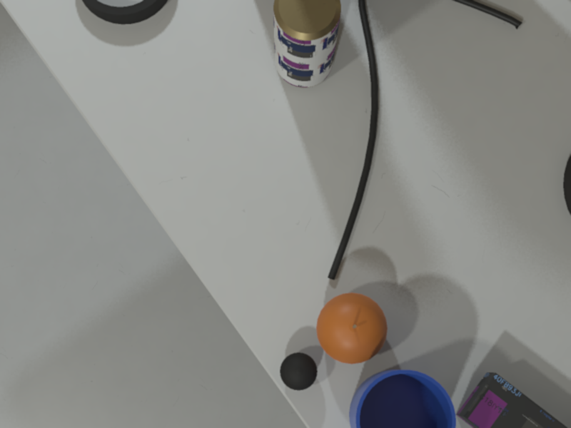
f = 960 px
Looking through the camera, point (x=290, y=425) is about 1.411m away.
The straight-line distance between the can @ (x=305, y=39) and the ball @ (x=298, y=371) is 0.273m.
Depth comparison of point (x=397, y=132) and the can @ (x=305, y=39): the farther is point (x=397, y=132).
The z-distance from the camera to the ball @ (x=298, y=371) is 0.797m.
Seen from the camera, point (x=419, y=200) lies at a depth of 0.853m.
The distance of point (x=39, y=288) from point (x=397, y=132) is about 0.771m.
